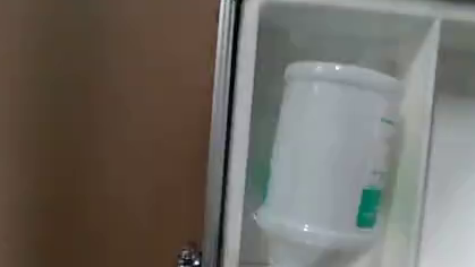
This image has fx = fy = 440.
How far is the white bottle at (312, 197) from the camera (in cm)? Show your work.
Actual size: about 4.3 cm
Edge pixels: (267, 187), (380, 212)
Size in the image = sqrt((380 - 267)^2 + (212 - 187)^2) = 116 px
Distance from the camera = focal length * actual size / size in the image = 440 * 4.3 / 116 = 16.3 cm
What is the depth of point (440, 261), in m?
0.202
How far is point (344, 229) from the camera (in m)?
0.154
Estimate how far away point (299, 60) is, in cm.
18.2
